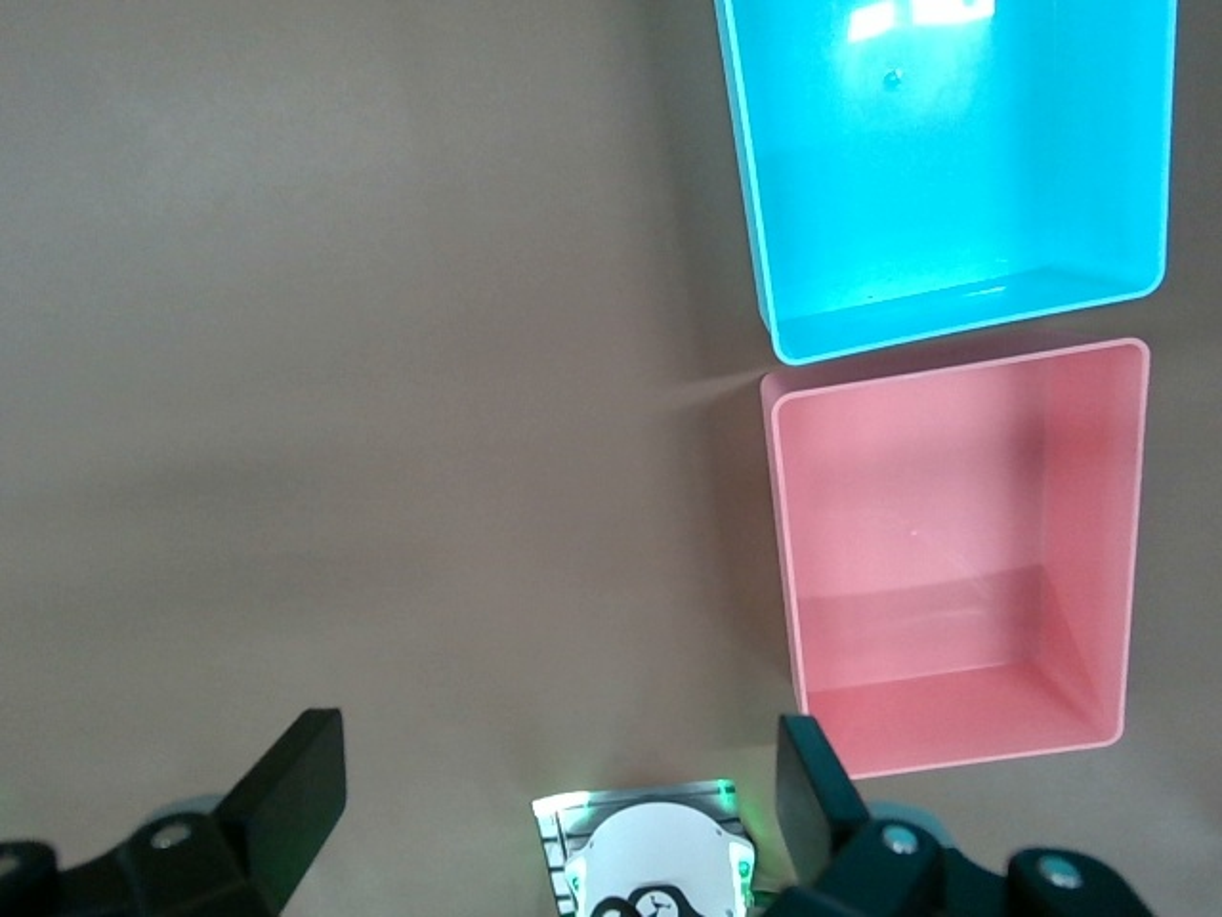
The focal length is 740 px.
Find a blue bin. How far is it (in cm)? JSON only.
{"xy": [957, 161], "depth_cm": 52.2}
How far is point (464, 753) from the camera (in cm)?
70.3
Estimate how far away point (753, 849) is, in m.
0.726
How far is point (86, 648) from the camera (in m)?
0.665
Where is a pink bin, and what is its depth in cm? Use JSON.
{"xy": [957, 486], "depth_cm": 60.6}
